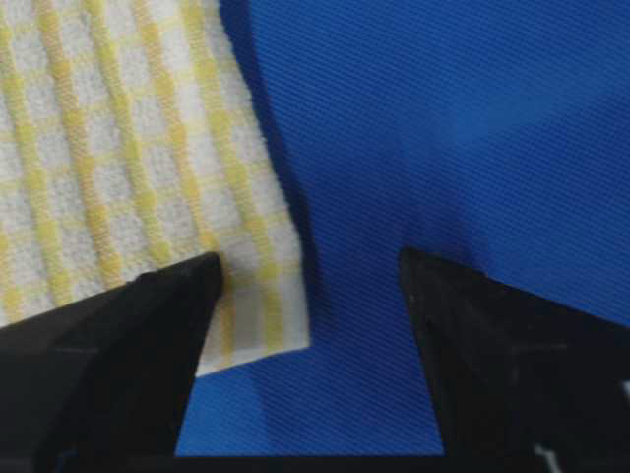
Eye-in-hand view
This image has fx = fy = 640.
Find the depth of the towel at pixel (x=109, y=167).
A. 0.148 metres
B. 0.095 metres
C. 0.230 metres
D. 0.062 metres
A. 0.148 metres
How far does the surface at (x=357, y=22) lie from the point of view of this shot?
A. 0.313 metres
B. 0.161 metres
B. 0.161 metres
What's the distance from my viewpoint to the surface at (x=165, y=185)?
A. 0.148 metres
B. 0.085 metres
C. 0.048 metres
A. 0.148 metres
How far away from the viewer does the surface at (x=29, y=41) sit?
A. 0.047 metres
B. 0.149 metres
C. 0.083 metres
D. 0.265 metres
B. 0.149 metres
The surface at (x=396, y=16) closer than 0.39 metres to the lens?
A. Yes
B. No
A. Yes
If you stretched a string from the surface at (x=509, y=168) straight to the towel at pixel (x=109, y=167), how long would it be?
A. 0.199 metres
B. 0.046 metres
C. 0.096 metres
C. 0.096 metres
